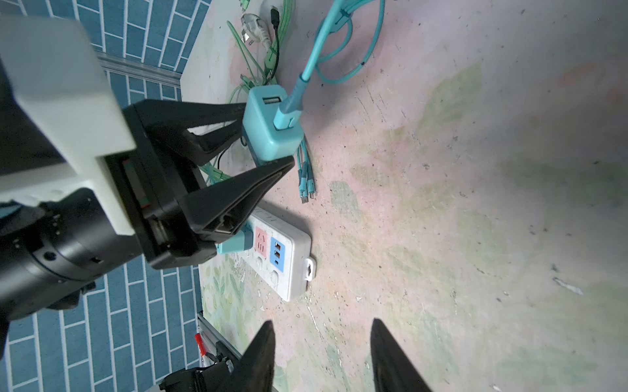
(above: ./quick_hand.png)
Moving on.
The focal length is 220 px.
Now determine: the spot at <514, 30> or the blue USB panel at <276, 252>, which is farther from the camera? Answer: The blue USB panel at <276, 252>
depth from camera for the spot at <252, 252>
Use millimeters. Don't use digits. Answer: Three hundred thirty millimetres
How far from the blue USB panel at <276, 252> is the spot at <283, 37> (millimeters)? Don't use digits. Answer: Two hundred fifty-one millimetres
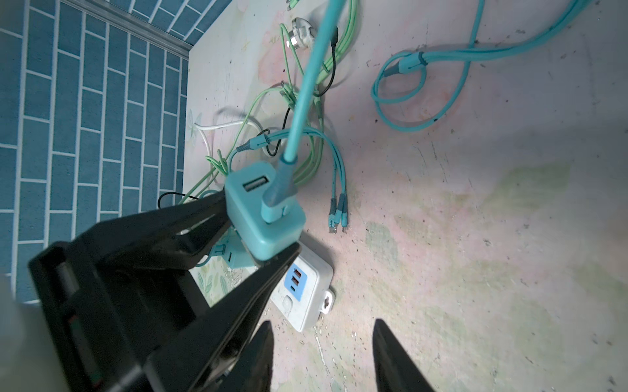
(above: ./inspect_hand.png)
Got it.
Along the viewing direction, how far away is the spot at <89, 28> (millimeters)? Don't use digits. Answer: Five hundred thirty-nine millimetres
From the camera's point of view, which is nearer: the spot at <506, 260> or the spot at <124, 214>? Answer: The spot at <506, 260>
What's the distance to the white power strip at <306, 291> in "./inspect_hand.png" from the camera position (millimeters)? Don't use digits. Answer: Two hundred fifty-one millimetres
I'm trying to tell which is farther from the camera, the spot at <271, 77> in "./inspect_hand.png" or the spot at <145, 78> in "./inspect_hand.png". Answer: The spot at <145, 78> in "./inspect_hand.png"
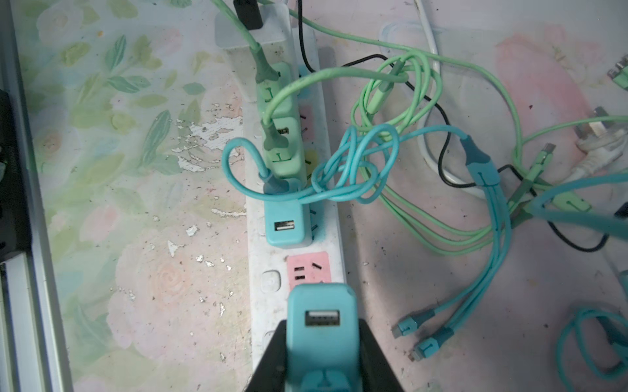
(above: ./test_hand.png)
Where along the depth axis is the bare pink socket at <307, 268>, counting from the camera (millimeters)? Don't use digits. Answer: One hundred seventy-six millimetres
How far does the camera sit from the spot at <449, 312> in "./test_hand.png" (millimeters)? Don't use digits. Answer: One hundred ninety-one millimetres
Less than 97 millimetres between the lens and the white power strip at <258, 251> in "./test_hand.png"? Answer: No
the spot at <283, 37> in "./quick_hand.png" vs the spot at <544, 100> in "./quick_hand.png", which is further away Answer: The spot at <283, 37> in "./quick_hand.png"
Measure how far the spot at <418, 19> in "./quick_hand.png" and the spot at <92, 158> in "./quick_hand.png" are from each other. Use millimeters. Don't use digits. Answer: Two hundred eleven millimetres
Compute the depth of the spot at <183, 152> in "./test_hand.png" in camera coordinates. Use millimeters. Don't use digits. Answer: Two hundred forty millimetres
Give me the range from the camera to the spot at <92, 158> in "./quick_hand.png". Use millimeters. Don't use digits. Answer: Eighty millimetres
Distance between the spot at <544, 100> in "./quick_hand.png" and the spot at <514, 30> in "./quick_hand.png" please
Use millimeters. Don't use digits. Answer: Forty-three millimetres
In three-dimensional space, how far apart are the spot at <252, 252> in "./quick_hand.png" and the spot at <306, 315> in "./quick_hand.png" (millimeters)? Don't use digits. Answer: One hundred fourteen millimetres
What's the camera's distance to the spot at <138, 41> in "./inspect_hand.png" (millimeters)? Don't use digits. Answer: Six hundred seven millimetres
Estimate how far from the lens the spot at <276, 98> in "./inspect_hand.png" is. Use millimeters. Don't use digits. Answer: Three hundred fifty-one millimetres
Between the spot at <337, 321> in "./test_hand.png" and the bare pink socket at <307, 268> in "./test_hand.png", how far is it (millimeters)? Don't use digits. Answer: Ninety-nine millimetres
